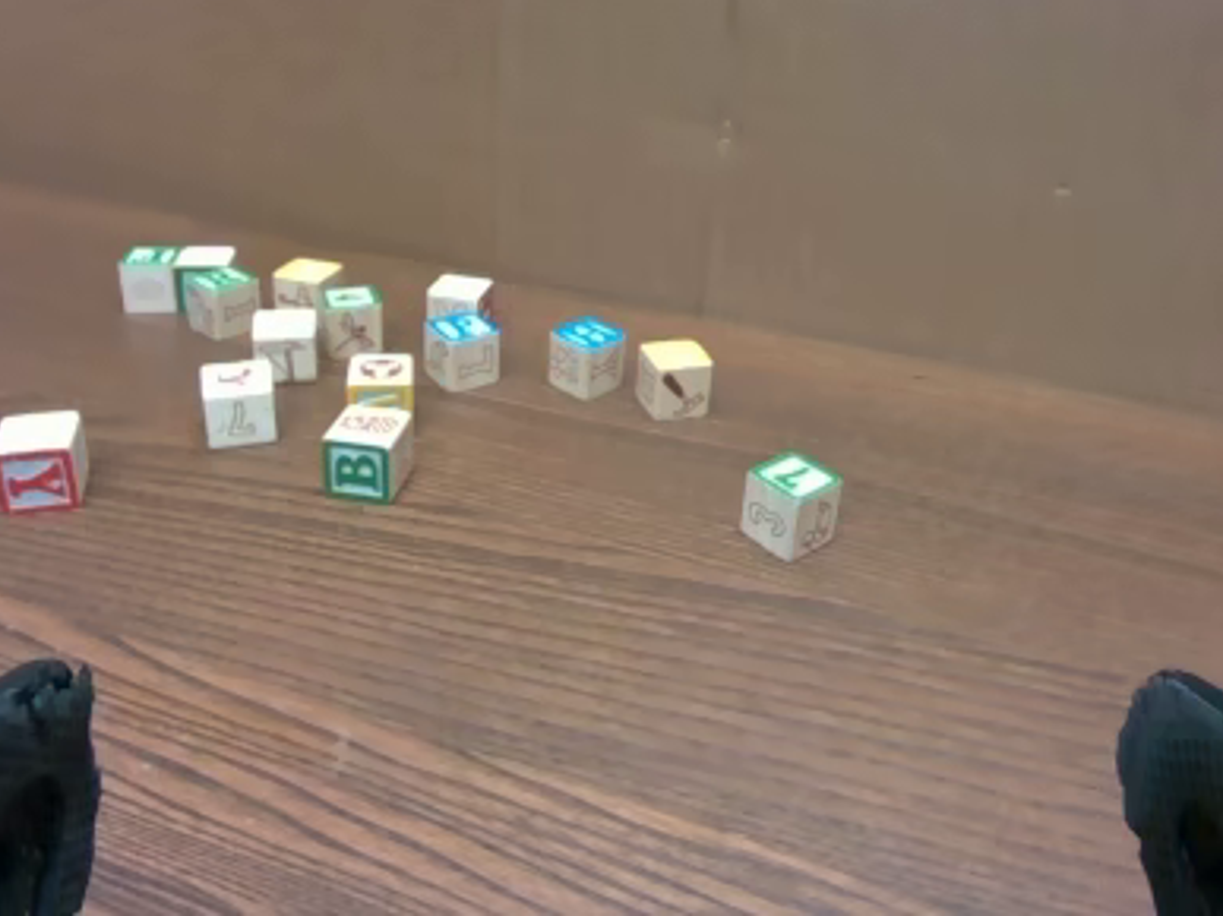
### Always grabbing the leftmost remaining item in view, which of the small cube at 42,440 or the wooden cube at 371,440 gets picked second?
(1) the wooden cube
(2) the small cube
1

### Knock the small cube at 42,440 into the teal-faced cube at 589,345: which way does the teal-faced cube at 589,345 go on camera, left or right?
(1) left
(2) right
2

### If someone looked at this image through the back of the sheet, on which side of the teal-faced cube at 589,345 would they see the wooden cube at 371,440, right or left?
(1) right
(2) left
1

